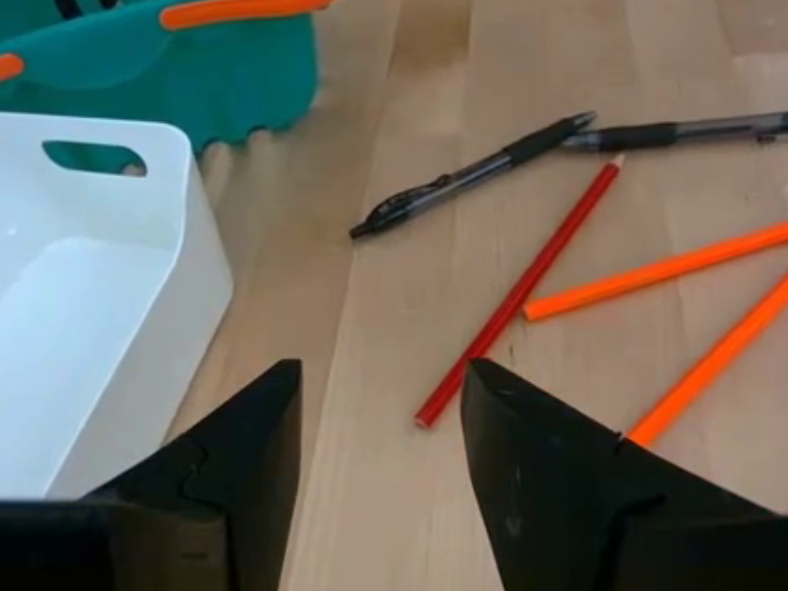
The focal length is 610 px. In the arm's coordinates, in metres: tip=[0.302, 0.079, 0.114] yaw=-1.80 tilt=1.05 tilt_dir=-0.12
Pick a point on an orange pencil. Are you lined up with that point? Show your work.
Orange pencil: at (710, 367)
Going straight down, the gripper lands at: (432, 568)
Offset right in the image ≈ 0.111 m
Offset up in the image ≈ 0.063 m
Image right, in the arm's axes = (cos(yaw), sin(yaw)) = (cos(-1.80), sin(-1.80)) = (-0.227, -0.974)
Image up, in the arm's axes = (-sin(yaw), cos(yaw)) = (0.974, -0.227)
Move = offset right × image right + offset up × image up = 0.111 × (-0.227, -0.974) + 0.063 × (0.974, -0.227) = (0.036, -0.122) m
New position = tip + move = (0.302, 0.079) + (0.036, -0.122) = (0.338, -0.043) m
Length of the move = √(0.036² + (-0.122)²) = 0.127 m
Lined up (within 0.02 m)? 0.127 ≥ 0.02, so no
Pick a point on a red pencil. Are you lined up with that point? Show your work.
Red pencil: at (502, 322)
Going straight down, the gripper lands at: (432, 568)
Offset right in the image ≈ 0.039 m
Offset up in the image ≈ 0.092 m
Image right, in the arm's axes = (cos(yaw), sin(yaw)) = (cos(-1.80), sin(-1.80)) = (-0.227, -0.974)
Image up, in the arm's axes = (-sin(yaw), cos(yaw)) = (0.974, -0.227)
Move = offset right × image right + offset up × image up = 0.039 × (-0.227, -0.974) + 0.092 × (0.974, -0.227) = (0.081, -0.059) m
New position = tip + move = (0.302, 0.079) + (0.081, -0.059) = (0.383, 0.020) m
Length of the move = √(0.081² + (-0.059)²) = 0.100 m
Lined up (within 0.02 m)? 0.100 ≥ 0.02, so no
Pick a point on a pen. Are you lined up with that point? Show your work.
Pen: at (423, 197)
Going straight down, the gripper lands at: (432, 568)
Offset right in the image ≈ 0.014 m
Offset up in the image ≈ 0.168 m
Image right, in the arm's axes = (cos(yaw), sin(yaw)) = (cos(-1.80), sin(-1.80)) = (-0.227, -0.974)
Image up, in the arm's axes = (-sin(yaw), cos(yaw)) = (0.974, -0.227)
Move = offset right × image right + offset up × image up = 0.014 × (-0.227, -0.974) + 0.168 × (0.974, -0.227) = (0.160, -0.052) m
New position = tip + move = (0.302, 0.079) + (0.160, -0.052) = (0.462, 0.027) m
Length of the move = √(0.160² + (-0.052)²) = 0.168 m
Lined up (within 0.02 m)? 0.168 ≥ 0.02, so no
